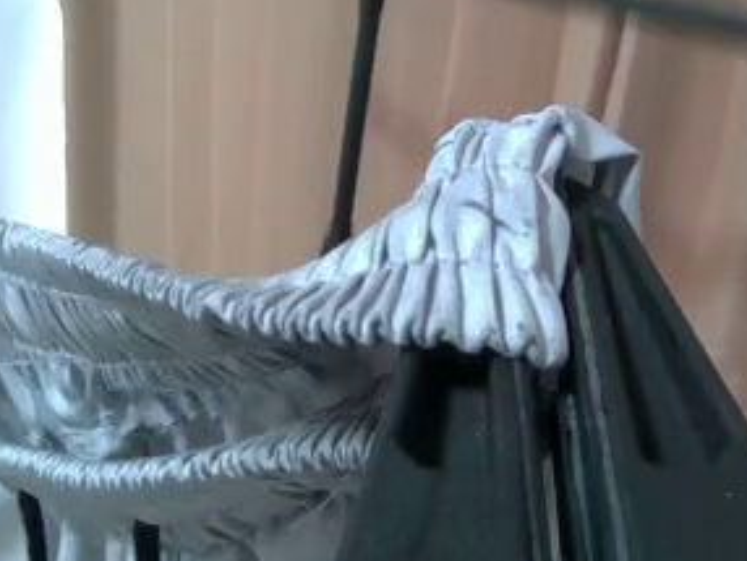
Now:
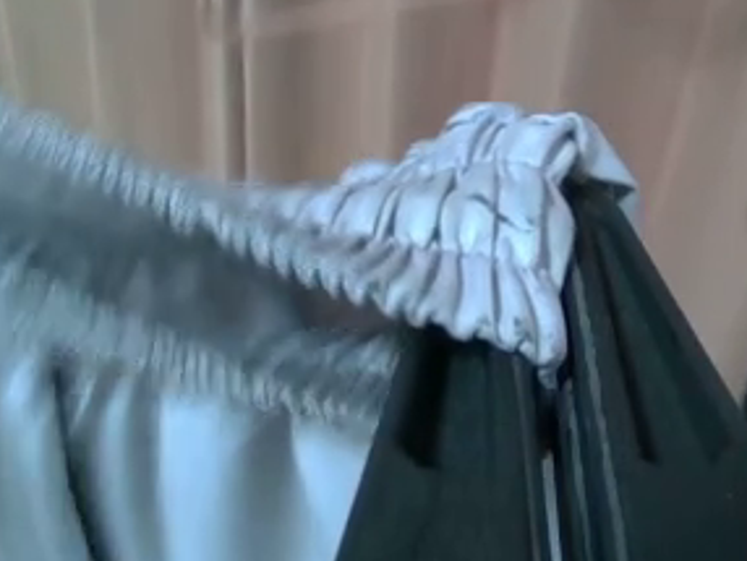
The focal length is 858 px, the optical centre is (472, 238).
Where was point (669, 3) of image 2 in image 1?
out of view
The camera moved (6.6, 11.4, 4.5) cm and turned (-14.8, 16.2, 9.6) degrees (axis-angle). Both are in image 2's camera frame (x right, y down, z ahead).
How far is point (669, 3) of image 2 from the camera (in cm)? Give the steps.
Match in image 1: out of view, so can't triangulate
Depth by eye ≈ 75.2 cm
